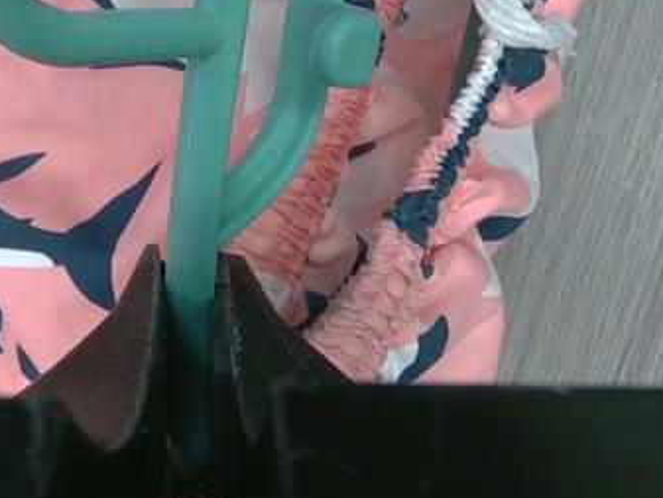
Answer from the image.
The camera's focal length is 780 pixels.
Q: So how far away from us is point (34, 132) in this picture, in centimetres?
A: About 23.0 centimetres.
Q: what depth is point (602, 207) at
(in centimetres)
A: About 30.7 centimetres.
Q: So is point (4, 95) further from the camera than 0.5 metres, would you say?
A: Nope.
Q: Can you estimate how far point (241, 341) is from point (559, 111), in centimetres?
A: About 23.6 centimetres.
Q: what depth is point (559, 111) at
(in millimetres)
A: About 303 millimetres.
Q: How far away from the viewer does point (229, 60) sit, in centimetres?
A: About 10.9 centimetres.
